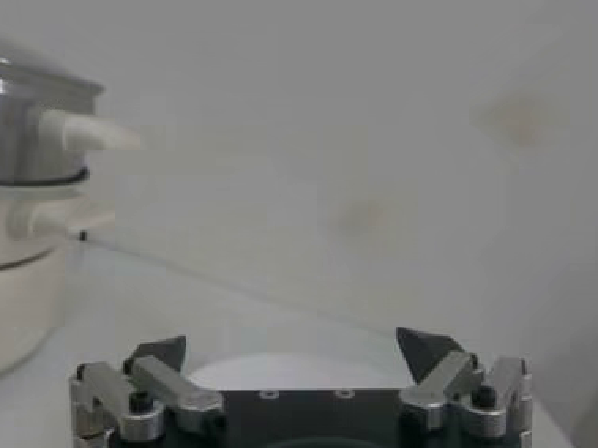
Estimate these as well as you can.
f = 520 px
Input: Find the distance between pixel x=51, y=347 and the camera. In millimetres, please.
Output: About 428 millimetres
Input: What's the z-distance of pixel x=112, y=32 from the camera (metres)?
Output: About 0.686 metres
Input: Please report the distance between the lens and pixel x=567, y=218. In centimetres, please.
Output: About 67.0 centimetres
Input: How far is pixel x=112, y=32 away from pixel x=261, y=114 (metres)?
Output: About 0.233 metres
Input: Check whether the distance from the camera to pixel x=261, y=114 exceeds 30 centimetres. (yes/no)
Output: Yes
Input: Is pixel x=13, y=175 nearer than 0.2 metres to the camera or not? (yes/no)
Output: No
